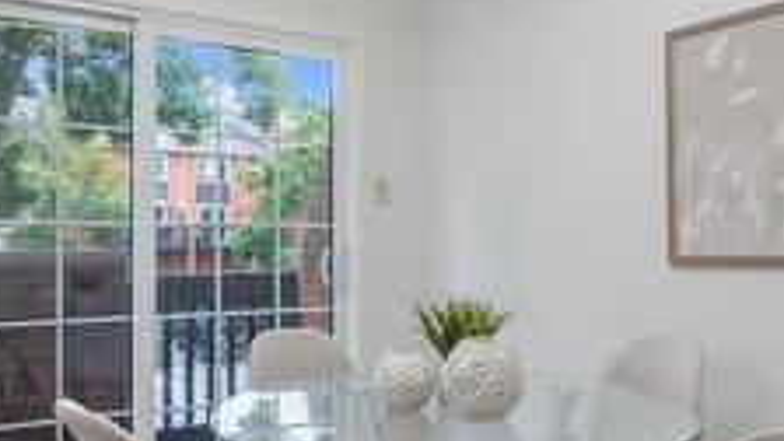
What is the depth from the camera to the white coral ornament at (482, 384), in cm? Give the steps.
Edges: (439, 379), (526, 379)
True size across the line of sight: about 21.2 cm
Apparent size = 526 - 439 = 87 px
Focal length: about 830 px
Distance = focal length * true size / apparent size = 830 * 21.2 / 87 = 202.3 cm
